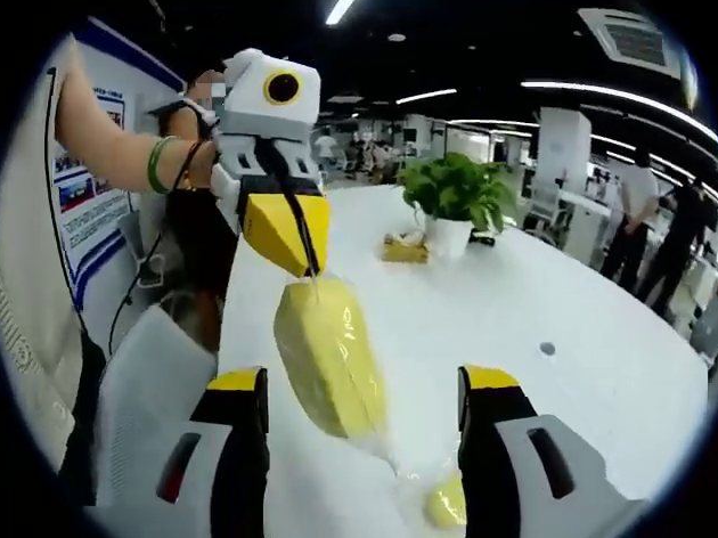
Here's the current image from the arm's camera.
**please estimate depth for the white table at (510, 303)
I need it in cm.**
approximately 50.1 cm

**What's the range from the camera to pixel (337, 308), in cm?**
approximately 11.7 cm

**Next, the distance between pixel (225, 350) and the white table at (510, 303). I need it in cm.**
approximately 64.6 cm

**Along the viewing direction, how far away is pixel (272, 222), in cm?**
approximately 10.9 cm

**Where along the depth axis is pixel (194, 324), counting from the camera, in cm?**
approximately 152.9 cm

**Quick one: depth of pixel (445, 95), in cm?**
approximately 442.5 cm

